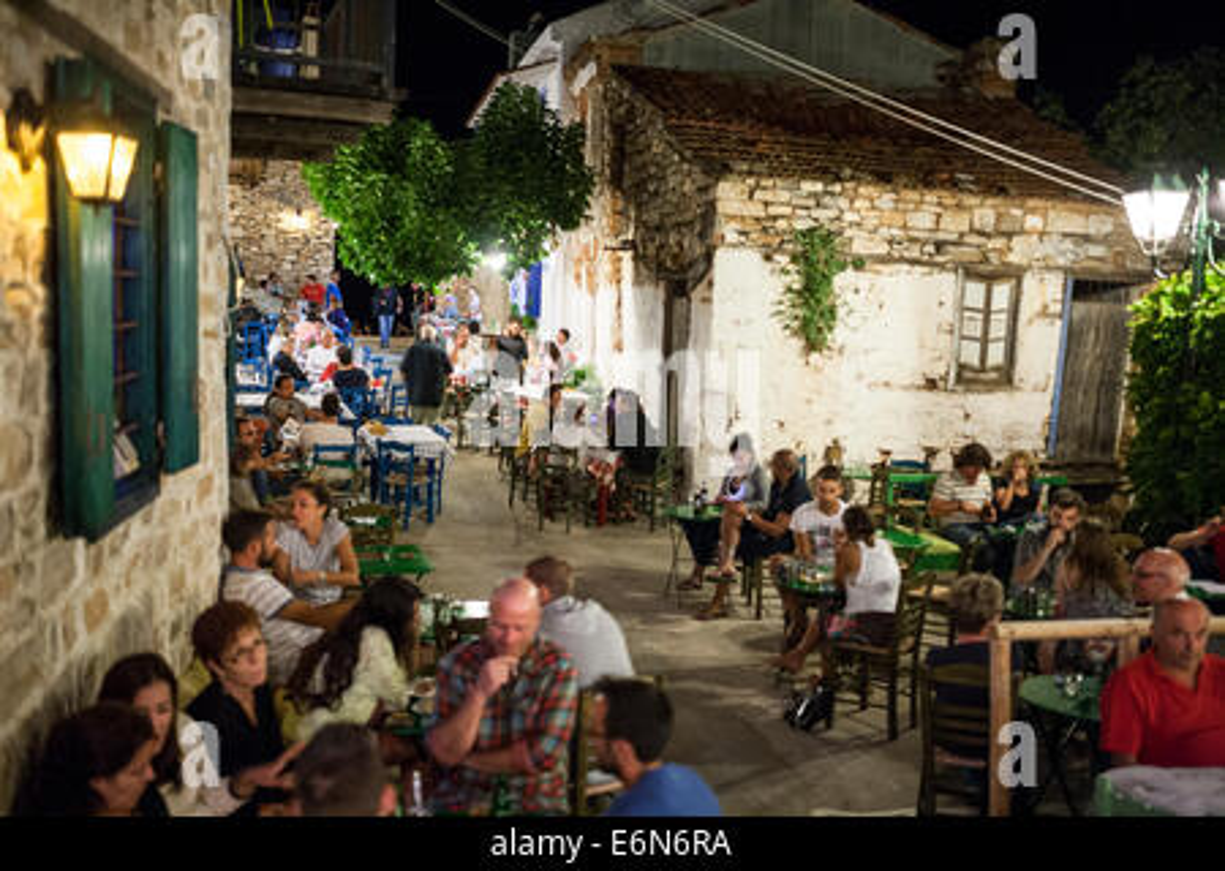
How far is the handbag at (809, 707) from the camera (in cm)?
616.8
